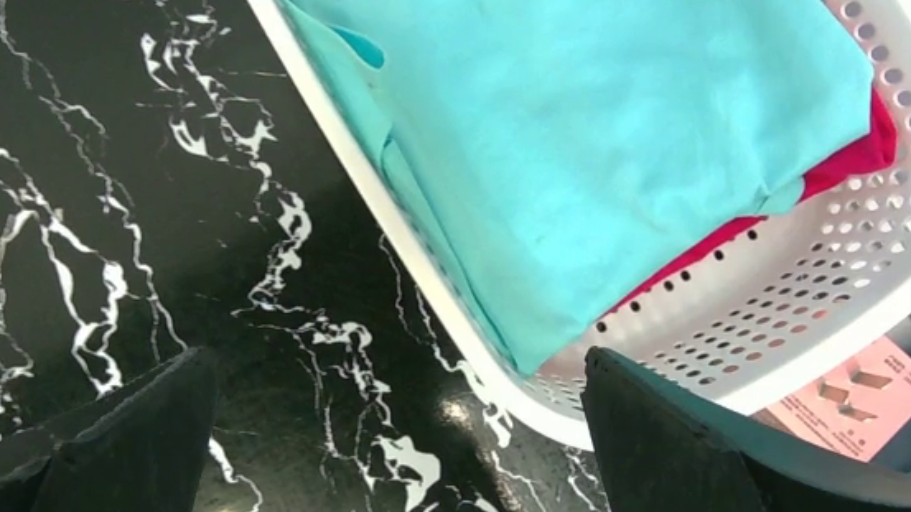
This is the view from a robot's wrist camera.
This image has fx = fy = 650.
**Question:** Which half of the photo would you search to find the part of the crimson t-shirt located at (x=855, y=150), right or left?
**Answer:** Right

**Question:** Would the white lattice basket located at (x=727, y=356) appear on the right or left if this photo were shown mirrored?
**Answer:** Left

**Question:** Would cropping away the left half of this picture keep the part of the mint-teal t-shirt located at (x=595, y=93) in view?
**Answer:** Yes

